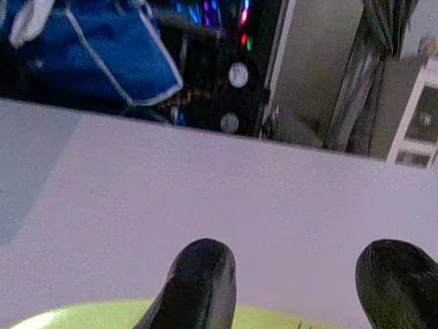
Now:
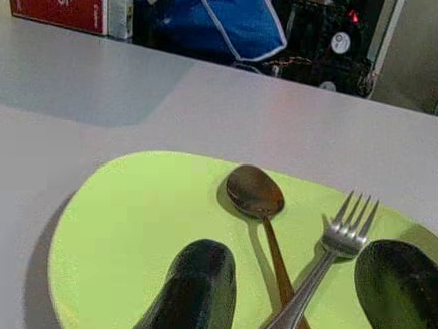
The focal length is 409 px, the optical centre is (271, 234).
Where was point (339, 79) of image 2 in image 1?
[241, 115]
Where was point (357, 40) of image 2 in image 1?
[254, 71]
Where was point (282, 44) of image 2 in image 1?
[177, 83]
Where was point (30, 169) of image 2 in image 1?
out of view
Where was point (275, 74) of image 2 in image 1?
[174, 118]
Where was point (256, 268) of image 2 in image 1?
out of view
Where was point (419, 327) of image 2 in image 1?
on the gripper
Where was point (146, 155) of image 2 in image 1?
[33, 324]
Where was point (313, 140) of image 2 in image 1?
[234, 221]
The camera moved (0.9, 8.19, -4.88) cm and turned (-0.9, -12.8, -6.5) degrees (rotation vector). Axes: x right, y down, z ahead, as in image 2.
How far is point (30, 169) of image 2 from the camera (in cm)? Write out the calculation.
In image 1: out of view, so can't triangulate
Estimated depth ~ 25.6 cm
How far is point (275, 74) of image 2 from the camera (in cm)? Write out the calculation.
In image 1: (174, 118)
Lens distortion: small
Corrected for the turn = (174, 118) rotated by (0.9, 12.8, 6.5) degrees = (280, 109)
Parallax in y = 109 - 74 = 35 px
Pixels from centre = 109 - 234 = -125 px
Depth = (focal length * move down - pixels from centre * move ahead) / parallax = (409 * 8.19 - (-125) * (-4.88)) / 35 = (3349.71 - 610) / 35 = 2739.71 / 35 = 78.3 cm
